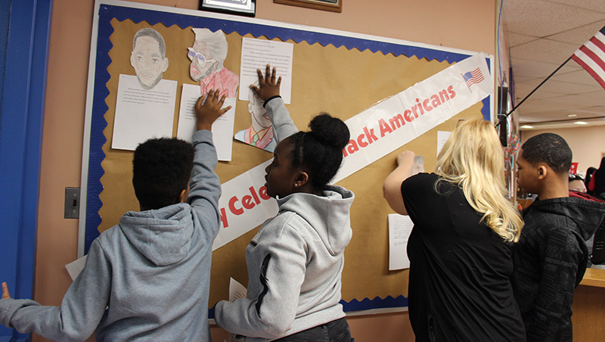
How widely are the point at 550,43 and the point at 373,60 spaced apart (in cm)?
276

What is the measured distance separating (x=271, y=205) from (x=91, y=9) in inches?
39.8

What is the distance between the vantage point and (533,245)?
3.60 feet

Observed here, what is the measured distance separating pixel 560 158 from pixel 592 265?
99 cm

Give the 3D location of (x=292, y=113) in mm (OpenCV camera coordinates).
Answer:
(-43, -246, 1391)

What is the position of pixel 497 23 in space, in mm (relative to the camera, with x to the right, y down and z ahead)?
(991, -748, 1666)

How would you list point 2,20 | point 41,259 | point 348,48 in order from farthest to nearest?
point 348,48
point 41,259
point 2,20

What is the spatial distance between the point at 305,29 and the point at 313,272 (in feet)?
3.32

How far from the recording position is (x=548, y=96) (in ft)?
17.3

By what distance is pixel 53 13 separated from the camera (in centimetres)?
121

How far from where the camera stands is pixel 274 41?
1.37 meters

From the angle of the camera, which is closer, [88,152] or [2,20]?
[2,20]

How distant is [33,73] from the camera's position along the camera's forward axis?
114 cm

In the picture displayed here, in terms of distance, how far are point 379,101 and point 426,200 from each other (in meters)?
0.63

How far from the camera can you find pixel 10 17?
1051 millimetres

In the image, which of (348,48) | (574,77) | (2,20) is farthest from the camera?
(574,77)

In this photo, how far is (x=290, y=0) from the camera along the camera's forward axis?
140 centimetres

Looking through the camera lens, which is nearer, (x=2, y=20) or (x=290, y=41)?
(x=2, y=20)

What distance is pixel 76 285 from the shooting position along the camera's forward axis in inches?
31.9

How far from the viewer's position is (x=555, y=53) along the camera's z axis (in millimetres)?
3410

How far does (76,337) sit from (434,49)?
1.71 m

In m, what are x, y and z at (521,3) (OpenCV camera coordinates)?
(1.61, -1.23, 2.40)
